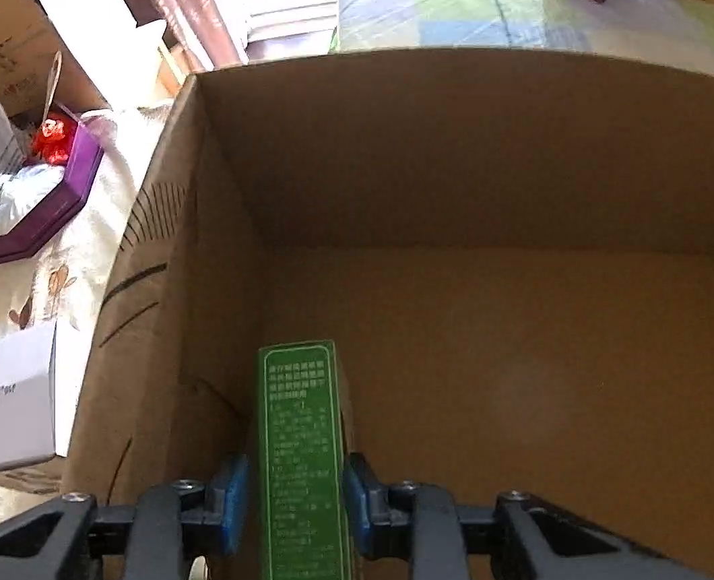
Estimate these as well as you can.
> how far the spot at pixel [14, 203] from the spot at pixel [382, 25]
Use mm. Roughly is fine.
625
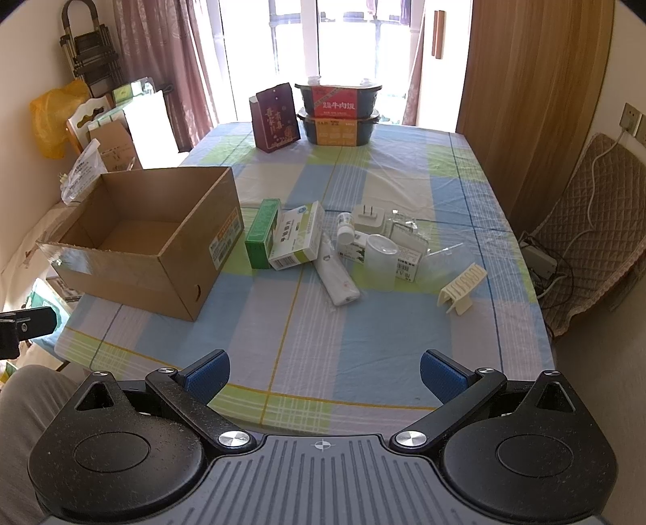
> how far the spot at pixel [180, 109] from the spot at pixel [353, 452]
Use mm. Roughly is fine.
1964
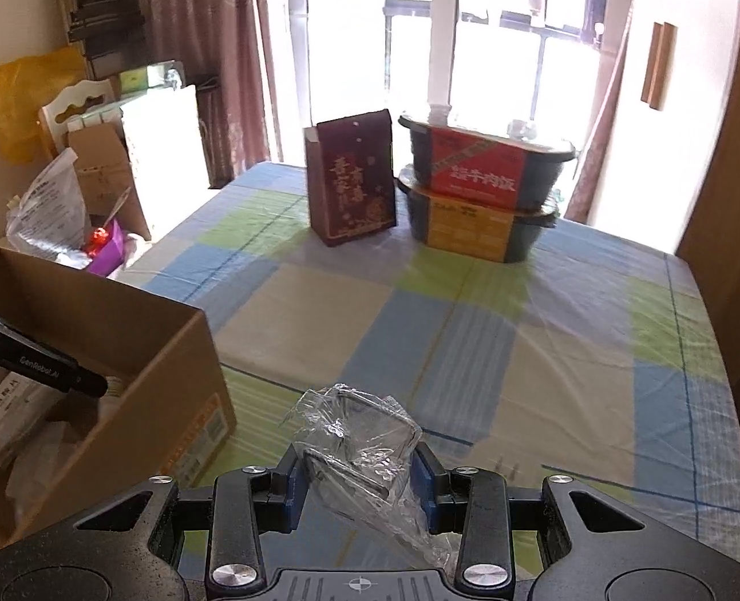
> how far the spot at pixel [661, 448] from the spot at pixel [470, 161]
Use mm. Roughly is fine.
357
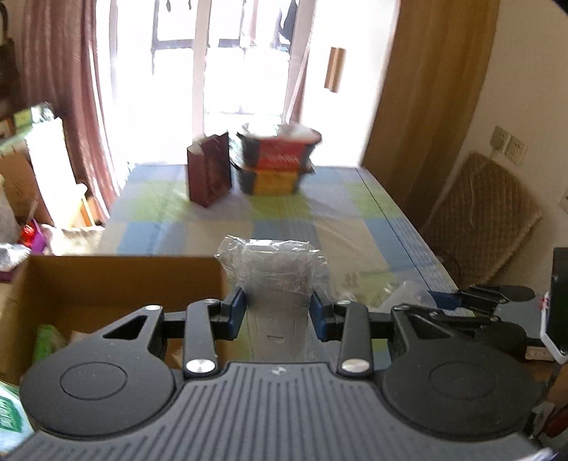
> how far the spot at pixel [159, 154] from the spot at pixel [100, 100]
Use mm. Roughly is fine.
715
